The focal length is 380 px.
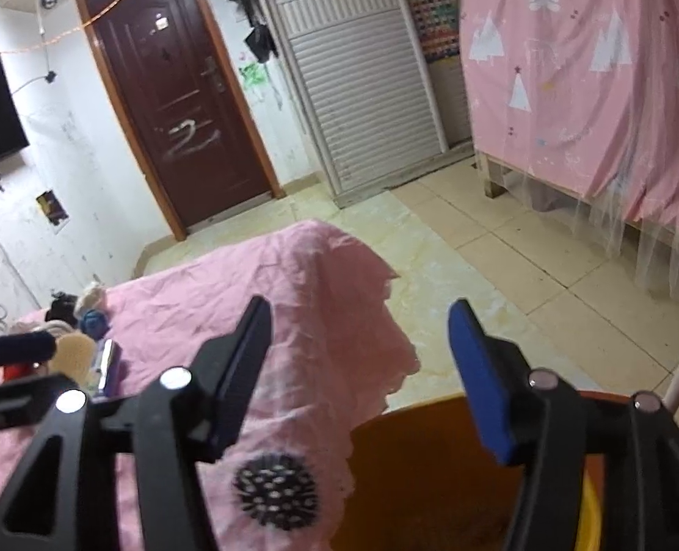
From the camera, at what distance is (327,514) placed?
0.625 ft

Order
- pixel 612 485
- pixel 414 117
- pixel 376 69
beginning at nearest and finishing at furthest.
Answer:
pixel 612 485, pixel 376 69, pixel 414 117

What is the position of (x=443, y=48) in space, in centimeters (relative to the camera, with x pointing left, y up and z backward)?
(-61.2, 132.5, -186.4)

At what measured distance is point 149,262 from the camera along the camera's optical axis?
8.354 feet

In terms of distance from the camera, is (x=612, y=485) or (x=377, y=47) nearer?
(x=612, y=485)

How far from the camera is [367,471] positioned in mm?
333

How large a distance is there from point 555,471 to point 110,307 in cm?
49.6

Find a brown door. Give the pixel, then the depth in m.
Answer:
(182,90), 2.184 m

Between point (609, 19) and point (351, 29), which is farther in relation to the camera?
point (351, 29)

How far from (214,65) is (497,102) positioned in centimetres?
186.4

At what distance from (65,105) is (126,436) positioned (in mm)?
2765

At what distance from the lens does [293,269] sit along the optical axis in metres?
0.355

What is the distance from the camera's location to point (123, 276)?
2.163 metres

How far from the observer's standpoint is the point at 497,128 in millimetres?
1393

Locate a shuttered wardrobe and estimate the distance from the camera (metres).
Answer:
(347, 47), 1.727 metres

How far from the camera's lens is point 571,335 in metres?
0.983

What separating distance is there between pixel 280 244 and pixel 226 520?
0.281 metres

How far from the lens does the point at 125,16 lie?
1.803 m

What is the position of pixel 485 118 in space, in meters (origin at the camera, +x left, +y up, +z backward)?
(-0.632, 0.666, -1.437)
